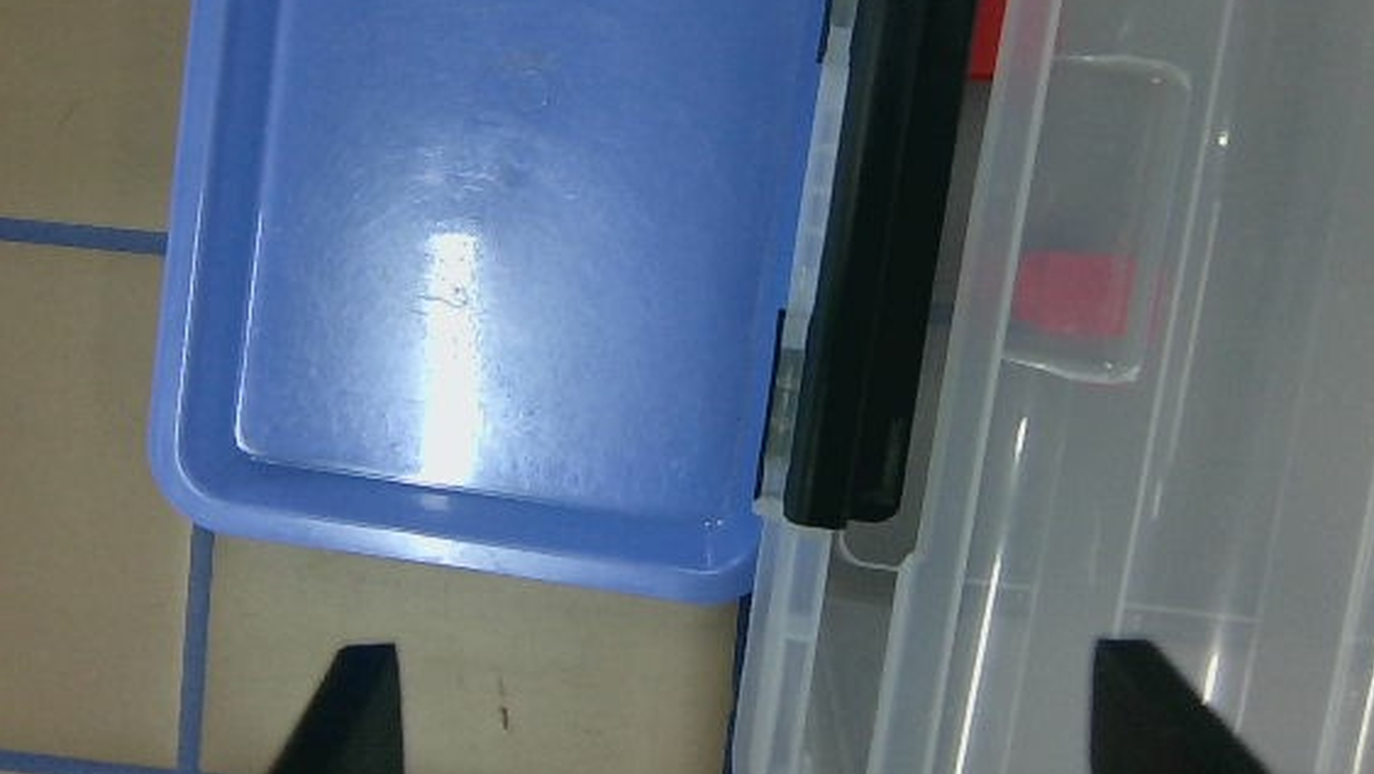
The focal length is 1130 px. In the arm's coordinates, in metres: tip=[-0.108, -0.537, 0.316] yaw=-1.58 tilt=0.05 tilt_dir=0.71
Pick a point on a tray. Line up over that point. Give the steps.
Tray: pixel (501, 269)
Going straight down, the gripper lands at: (721, 332)
Offset right in the image ≈ -0.092 m
Offset up in the image ≈ 0.028 m
Image right, in the arm's axes = (cos(yaw), sin(yaw)) = (cos(-1.58), sin(-1.58)) = (-0.009, -1.000)
Image up, in the arm's axes = (-sin(yaw), cos(yaw)) = (1.000, -0.009)
Move = offset right * image right + offset up * image up = -0.092 * (-0.009, -1.000) + 0.028 * (1.000, -0.009) = (0.029, 0.092) m
New position = tip + move = (-0.108, -0.537) + (0.029, 0.092) = (-0.079, -0.445) m
Distance to move = sqrt(0.029^2 + 0.092^2) = 0.096 m
Lined up before moving (within 0.02 m)? 0.096 >= 0.02, so no
